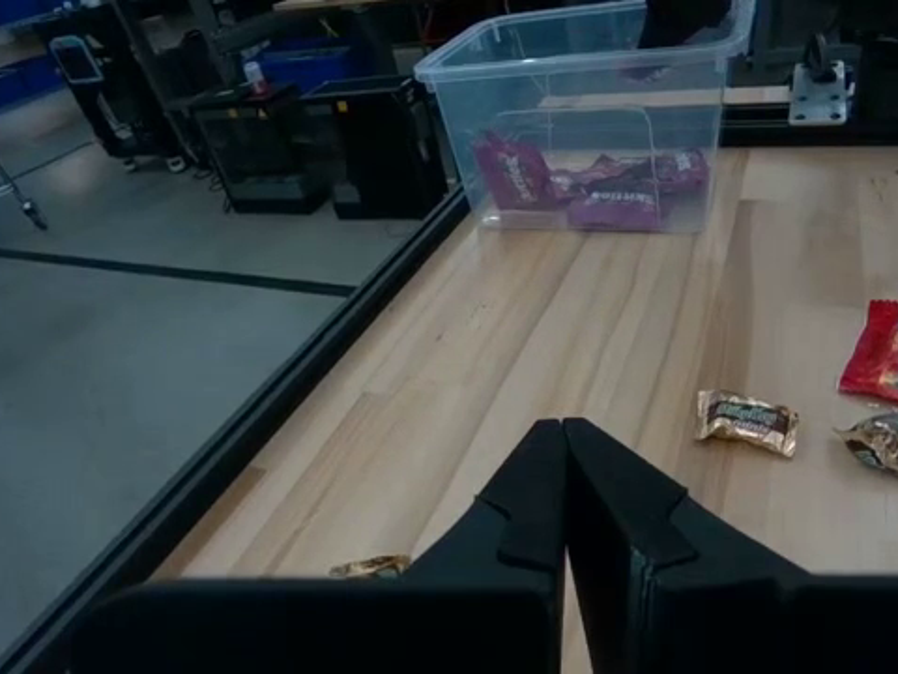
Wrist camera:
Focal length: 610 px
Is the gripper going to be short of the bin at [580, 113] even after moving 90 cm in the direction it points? No
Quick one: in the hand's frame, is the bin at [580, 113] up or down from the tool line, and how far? Up by 6.2 cm
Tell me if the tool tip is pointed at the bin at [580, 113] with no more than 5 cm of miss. No
